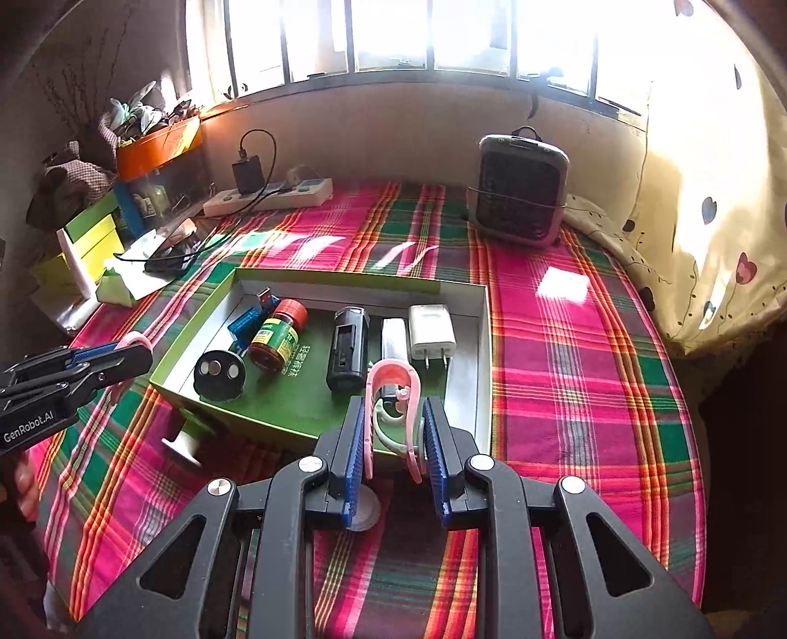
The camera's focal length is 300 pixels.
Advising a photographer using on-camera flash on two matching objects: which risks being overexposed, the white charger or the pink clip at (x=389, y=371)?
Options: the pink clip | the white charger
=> the pink clip
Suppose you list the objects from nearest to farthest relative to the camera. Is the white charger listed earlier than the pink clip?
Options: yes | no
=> no
